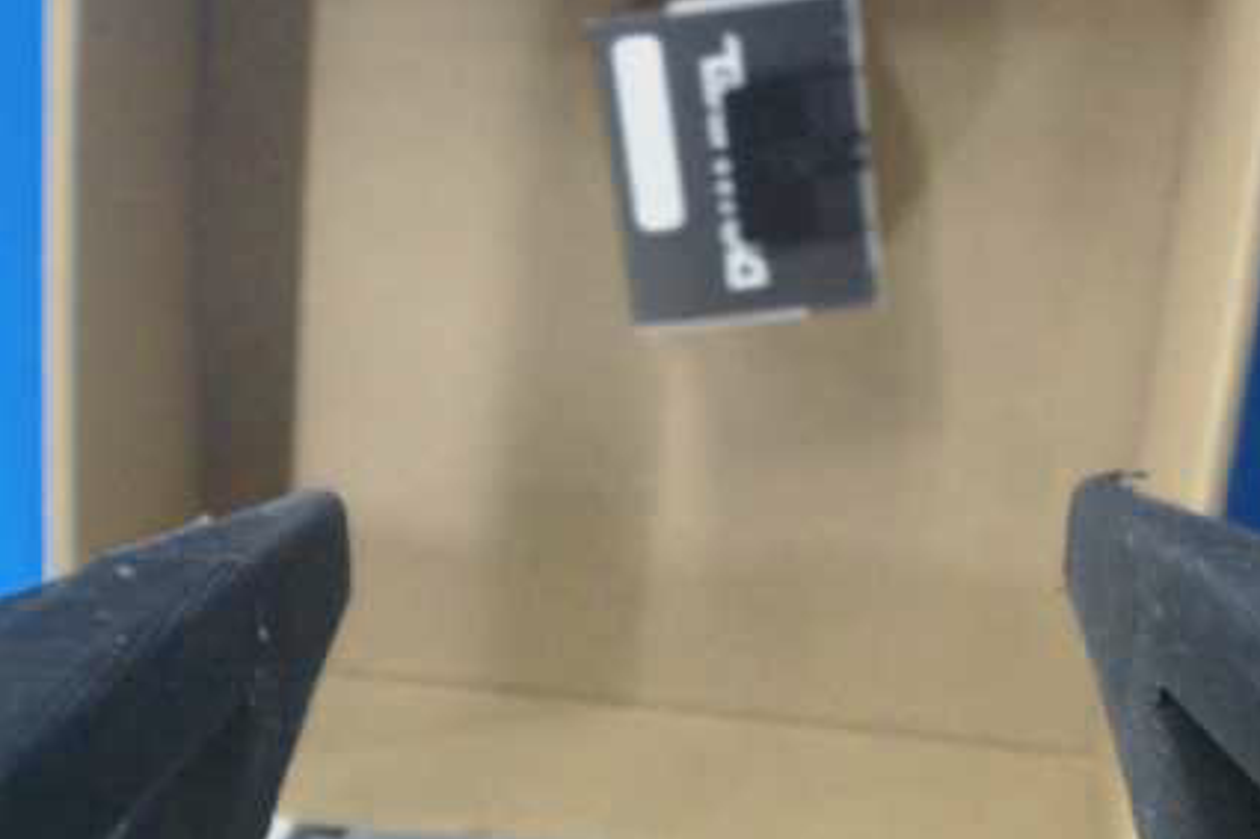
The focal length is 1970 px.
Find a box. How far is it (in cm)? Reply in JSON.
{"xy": [707, 600], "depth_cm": 43.6}
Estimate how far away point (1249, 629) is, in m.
0.12
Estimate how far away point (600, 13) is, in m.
0.40
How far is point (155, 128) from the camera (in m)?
0.39
